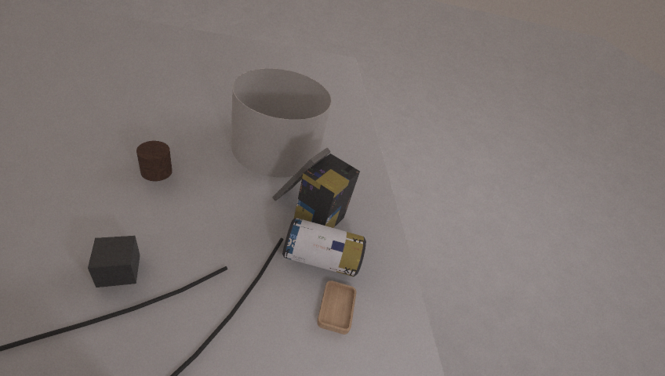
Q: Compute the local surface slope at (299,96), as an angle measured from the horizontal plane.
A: 90 deg
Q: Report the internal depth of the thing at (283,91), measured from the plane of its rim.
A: 5.2 inches
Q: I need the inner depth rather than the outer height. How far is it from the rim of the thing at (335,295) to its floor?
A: 0.3 inches
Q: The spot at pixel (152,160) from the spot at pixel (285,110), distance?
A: 12.7 inches
